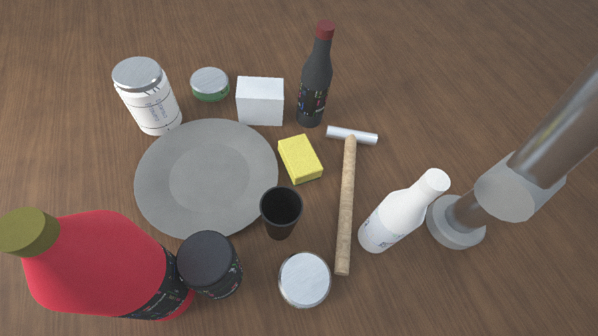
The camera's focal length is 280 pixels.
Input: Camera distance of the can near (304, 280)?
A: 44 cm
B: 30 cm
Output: A
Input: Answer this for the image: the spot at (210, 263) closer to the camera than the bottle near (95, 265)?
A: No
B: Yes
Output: A
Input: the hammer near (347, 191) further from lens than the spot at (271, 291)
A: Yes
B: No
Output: A
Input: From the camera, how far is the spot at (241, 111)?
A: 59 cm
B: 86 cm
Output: A
